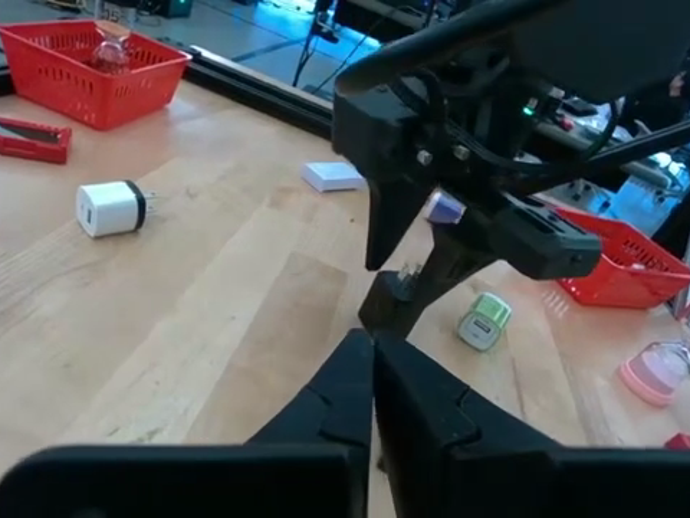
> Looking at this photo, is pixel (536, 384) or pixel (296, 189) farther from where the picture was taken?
Of pixel (536, 384) and pixel (296, 189), the one farther from the camera is pixel (296, 189).
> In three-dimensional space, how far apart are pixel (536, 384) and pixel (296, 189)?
Pixel (536, 384) and pixel (296, 189) sit about 27.3 centimeters from each other.
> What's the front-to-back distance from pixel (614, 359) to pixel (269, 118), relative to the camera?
The depth offset of pixel (269, 118) relative to pixel (614, 359) is 18.2 centimeters.
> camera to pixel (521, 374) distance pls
Pixel (521, 374) lies at roughly 34.5 centimeters from the camera.
